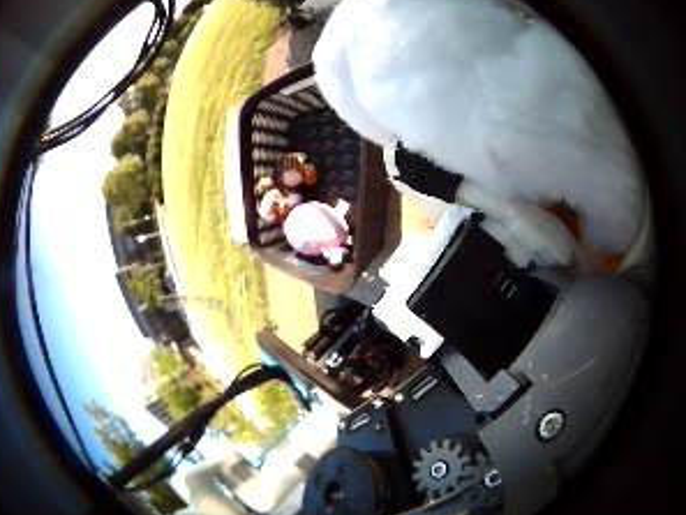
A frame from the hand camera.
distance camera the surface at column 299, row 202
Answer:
0.374m
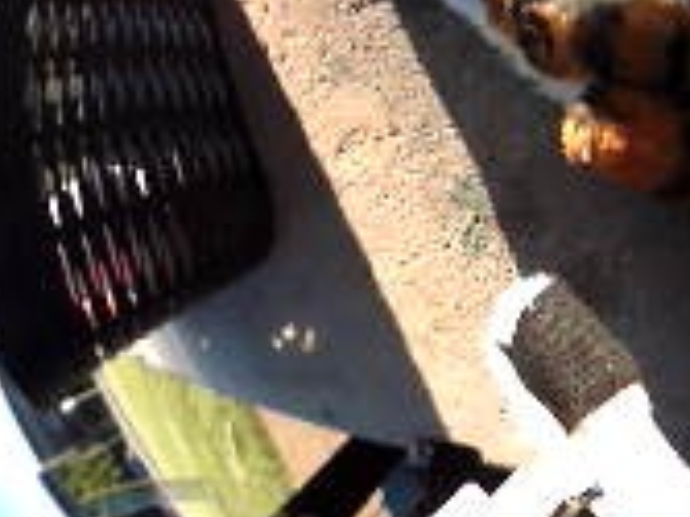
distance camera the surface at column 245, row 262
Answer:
0.164m
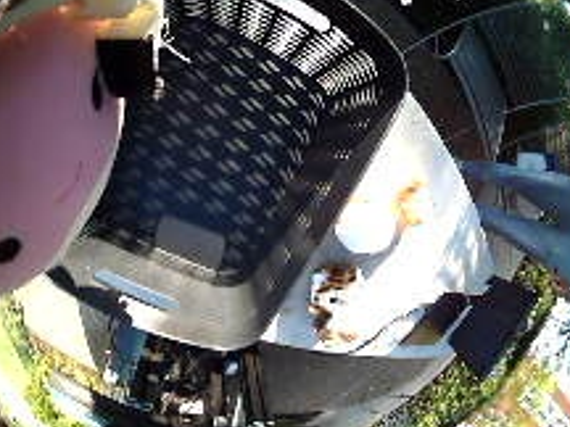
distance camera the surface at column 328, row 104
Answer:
0.259m
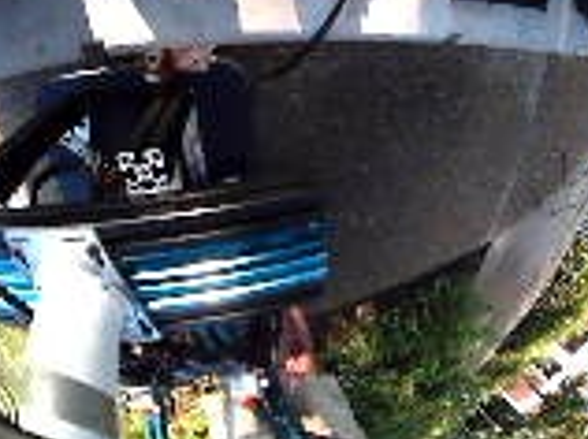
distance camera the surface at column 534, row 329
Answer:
4.044m
